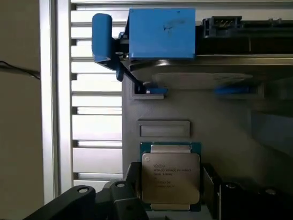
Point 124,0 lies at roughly 237 millimeters from the camera.
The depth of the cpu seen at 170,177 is 141 millimeters.
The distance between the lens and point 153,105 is 233 millimeters.
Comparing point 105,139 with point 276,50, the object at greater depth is point 105,139.
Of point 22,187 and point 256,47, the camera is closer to point 256,47.
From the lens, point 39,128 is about 1110 millimeters away.
